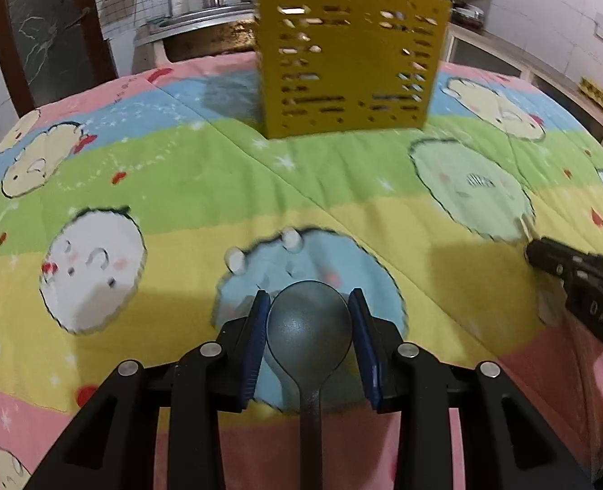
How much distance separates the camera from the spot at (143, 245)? 152 mm.
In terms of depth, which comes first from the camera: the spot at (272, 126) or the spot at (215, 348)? The spot at (215, 348).
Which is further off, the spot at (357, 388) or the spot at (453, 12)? The spot at (453, 12).
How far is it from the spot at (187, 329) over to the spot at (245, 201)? 86 mm.
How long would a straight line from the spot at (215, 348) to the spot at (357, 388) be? 68 mm.
